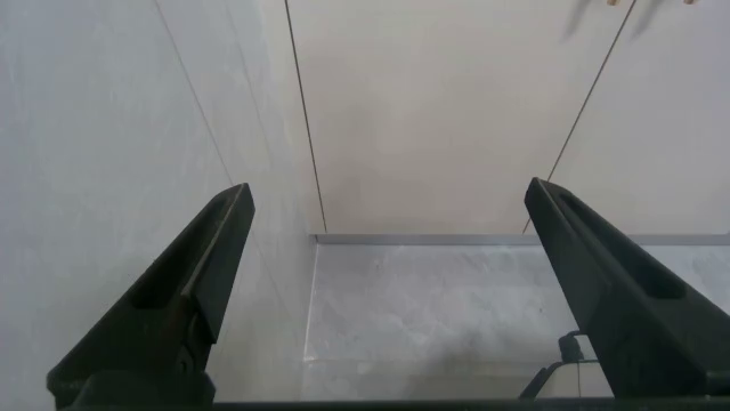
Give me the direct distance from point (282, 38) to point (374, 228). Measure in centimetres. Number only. 39
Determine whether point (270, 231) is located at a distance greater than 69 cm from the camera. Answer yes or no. No
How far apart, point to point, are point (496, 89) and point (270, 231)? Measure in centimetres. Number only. 35
